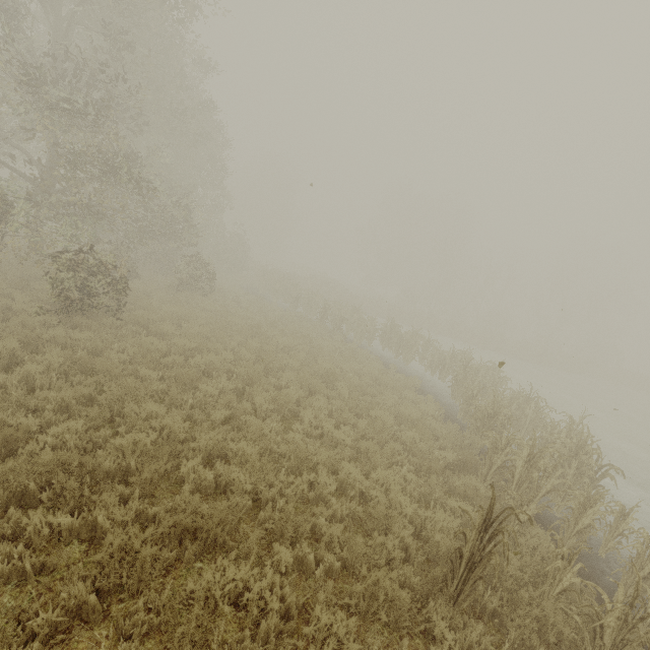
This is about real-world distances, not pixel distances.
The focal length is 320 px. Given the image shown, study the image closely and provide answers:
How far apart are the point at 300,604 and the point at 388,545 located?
5.01ft

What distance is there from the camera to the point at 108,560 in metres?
3.74

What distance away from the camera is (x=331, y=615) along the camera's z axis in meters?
3.49

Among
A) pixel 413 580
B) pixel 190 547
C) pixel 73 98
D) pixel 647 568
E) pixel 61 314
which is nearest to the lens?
pixel 190 547

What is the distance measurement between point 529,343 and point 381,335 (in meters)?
23.0

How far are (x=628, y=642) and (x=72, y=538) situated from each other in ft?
22.6

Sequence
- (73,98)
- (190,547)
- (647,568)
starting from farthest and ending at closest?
(73,98) > (647,568) > (190,547)

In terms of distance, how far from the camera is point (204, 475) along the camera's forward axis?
531 centimetres

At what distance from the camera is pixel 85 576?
3.59 metres

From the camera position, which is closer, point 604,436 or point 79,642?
point 79,642

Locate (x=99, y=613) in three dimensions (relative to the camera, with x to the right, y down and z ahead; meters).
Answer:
(-2.35, 3.01, 3.39)

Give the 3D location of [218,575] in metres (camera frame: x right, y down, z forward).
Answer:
(-1.20, 2.82, 3.66)

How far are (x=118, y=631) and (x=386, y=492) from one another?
453 centimetres

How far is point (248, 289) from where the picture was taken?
2608 cm

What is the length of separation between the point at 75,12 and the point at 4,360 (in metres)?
14.2

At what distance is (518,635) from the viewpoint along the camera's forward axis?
171 inches

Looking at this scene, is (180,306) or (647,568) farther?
(180,306)

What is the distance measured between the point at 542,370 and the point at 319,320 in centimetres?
2369

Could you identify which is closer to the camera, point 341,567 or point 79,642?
point 79,642

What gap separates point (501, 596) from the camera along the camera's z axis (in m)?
4.89

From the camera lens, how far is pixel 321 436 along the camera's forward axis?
8.06 m

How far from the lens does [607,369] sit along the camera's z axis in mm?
33875
